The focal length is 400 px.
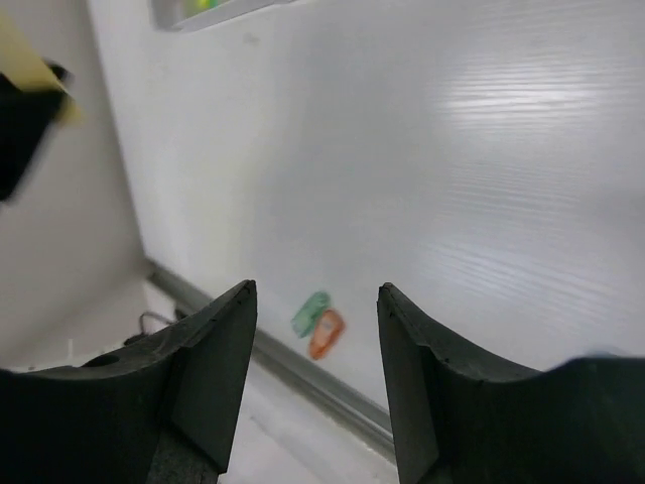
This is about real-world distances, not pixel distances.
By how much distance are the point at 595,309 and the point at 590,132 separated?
0.354ft

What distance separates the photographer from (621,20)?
19.9cm

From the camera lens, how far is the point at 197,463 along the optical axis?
0.086 meters

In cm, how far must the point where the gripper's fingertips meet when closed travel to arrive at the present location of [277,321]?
41.4

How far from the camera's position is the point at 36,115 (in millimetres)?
250

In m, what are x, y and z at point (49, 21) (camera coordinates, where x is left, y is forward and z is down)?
(0.541, 0.752, -0.418)

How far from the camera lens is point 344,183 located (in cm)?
37.8

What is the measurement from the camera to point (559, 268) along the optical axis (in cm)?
25.3

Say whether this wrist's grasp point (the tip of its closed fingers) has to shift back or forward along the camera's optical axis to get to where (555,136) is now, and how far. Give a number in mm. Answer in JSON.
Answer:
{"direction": "forward", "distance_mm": 85}

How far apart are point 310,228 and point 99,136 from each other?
666 millimetres

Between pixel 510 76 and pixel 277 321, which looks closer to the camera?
pixel 510 76

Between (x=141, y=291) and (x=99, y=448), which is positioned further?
(x=141, y=291)

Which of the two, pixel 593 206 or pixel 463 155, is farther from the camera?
pixel 463 155

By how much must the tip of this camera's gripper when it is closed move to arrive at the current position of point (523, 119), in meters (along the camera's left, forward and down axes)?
(-0.126, 0.096, -0.094)

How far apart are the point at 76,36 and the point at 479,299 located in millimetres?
907

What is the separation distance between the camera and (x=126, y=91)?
0.734 m

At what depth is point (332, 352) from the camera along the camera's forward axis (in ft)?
1.544

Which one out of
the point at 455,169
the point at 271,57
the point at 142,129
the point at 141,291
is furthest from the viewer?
the point at 141,291

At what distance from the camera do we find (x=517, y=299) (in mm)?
281

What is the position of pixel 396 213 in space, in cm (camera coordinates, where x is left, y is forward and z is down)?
(-5.6, 34.1, -2.2)

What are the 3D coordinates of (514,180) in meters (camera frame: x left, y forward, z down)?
(-0.121, 0.260, -0.038)

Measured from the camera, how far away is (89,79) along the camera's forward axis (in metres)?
0.812

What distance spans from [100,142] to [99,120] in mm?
46

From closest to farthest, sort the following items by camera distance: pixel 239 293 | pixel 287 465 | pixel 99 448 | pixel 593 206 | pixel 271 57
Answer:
pixel 99 448
pixel 239 293
pixel 593 206
pixel 271 57
pixel 287 465

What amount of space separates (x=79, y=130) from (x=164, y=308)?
1.378ft

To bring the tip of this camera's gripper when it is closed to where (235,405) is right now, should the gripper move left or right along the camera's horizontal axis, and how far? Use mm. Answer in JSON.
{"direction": "left", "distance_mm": 23}

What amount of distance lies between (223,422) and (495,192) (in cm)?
23.3
